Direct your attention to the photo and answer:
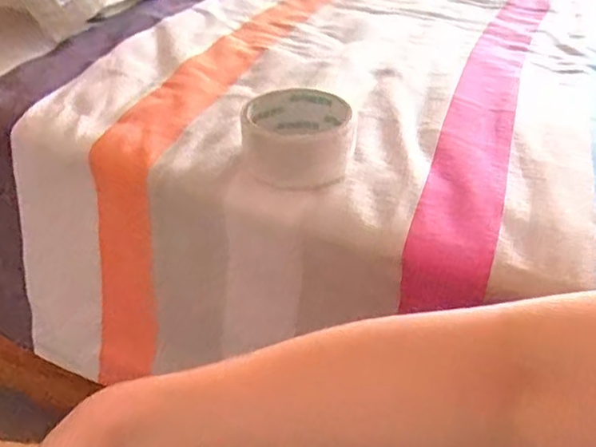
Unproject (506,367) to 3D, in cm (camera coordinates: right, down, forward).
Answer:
(9.5, 6.6, 28.3)

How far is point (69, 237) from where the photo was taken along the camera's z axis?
1.805ft

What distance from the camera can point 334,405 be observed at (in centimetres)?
31.6

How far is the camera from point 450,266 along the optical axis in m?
0.42

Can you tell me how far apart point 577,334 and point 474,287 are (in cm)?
14.6

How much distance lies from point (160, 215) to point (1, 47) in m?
0.27

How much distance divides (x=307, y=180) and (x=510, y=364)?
21.7cm

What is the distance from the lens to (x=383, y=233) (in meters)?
0.43

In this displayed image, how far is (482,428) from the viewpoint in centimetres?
29.3

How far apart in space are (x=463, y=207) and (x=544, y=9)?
21.61 inches

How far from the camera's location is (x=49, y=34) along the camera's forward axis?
0.61 m

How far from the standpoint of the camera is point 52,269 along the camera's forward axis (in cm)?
57.4

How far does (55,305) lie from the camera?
0.59m

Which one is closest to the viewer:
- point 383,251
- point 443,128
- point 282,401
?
point 282,401

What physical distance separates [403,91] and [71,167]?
30.9 centimetres

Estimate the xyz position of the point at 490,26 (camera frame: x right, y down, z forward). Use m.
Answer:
(0.245, -0.250, 0.787)

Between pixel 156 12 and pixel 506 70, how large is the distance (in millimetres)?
411

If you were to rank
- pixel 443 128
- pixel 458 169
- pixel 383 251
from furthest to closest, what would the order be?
pixel 443 128 → pixel 458 169 → pixel 383 251

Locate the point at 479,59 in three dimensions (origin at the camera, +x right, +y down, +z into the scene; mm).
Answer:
(200, -180, 682)

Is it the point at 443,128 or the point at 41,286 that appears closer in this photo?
the point at 443,128

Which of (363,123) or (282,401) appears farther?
(363,123)

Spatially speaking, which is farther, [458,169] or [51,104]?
[51,104]

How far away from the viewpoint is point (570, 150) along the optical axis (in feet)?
1.70
